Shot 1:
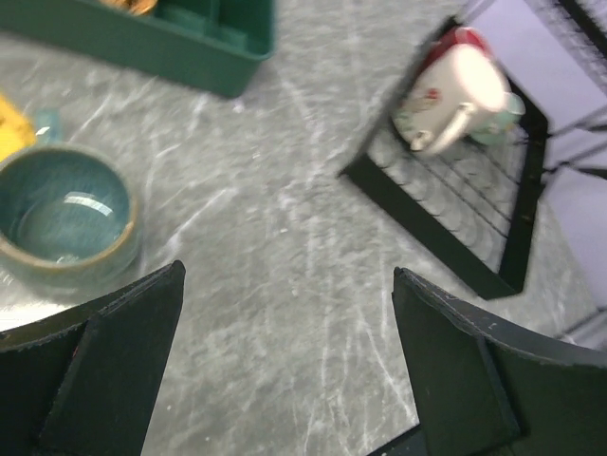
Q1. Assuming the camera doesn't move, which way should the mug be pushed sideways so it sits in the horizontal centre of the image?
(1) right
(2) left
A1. 2

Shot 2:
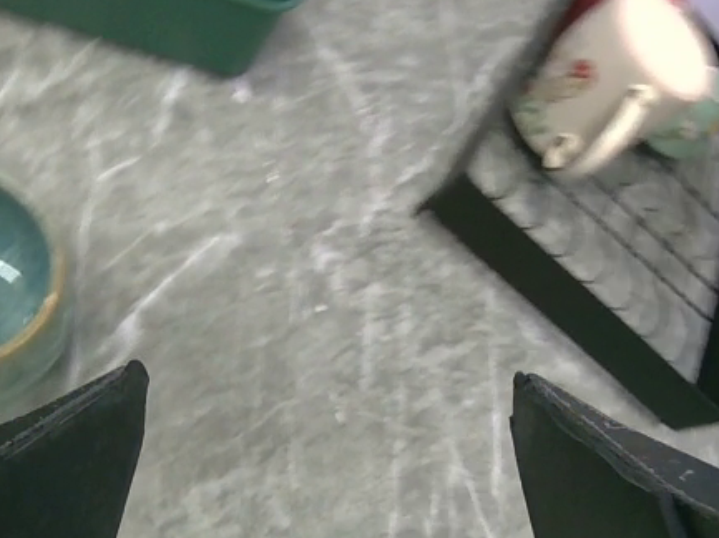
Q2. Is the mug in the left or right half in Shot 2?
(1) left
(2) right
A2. 2

